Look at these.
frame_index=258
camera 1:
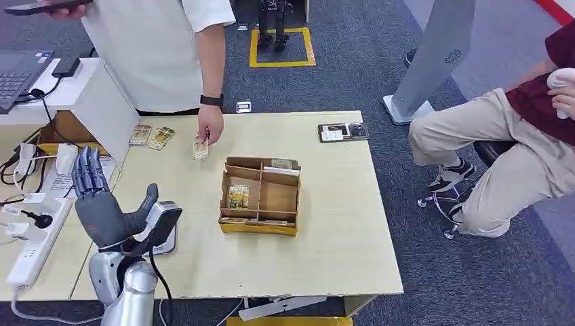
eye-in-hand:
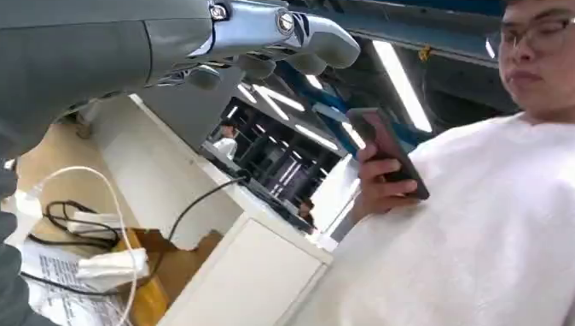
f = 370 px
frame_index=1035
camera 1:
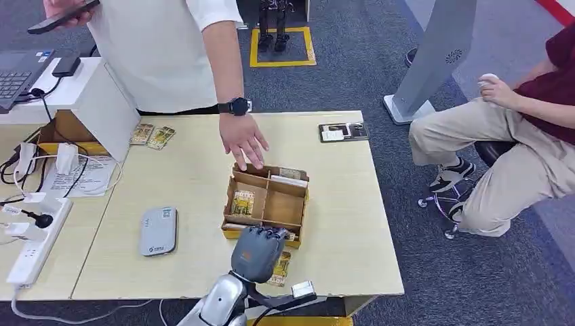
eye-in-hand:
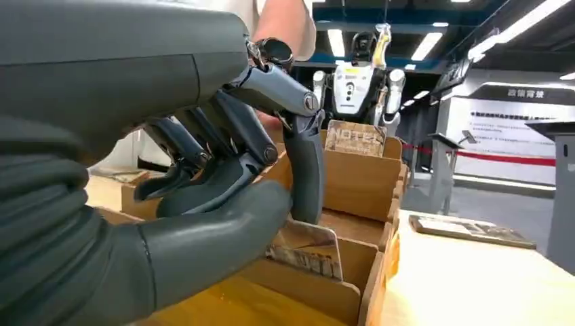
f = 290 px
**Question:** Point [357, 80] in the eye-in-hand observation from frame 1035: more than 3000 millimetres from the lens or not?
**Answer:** nope

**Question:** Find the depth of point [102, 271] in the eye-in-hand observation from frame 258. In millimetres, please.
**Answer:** 473 millimetres

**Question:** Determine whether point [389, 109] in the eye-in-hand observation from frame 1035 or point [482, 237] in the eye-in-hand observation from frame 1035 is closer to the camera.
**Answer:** point [482, 237] in the eye-in-hand observation from frame 1035

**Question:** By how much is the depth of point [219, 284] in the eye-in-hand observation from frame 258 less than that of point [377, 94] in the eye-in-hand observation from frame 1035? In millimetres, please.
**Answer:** 1518 millimetres

